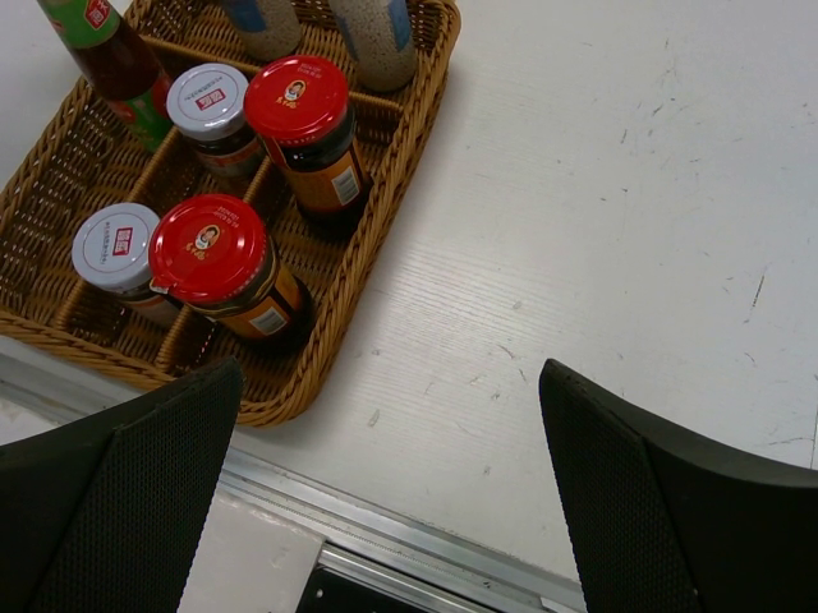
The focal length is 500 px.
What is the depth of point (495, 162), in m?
0.445
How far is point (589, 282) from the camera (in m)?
0.407
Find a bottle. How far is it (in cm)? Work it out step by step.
Location: (118, 63)
Edge pixels: (88, 81), (143, 41)
Size in pixels = √((143 − 88)² + (81 − 41)²) = 68 px
Real size ≈ 5.0 cm
Distance = focal length × real size / size in pixels = 500 × 5.0 / 68 = 36.8 cm
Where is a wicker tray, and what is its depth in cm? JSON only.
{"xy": [86, 165], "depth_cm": 44.2}
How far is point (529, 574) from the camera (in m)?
0.346
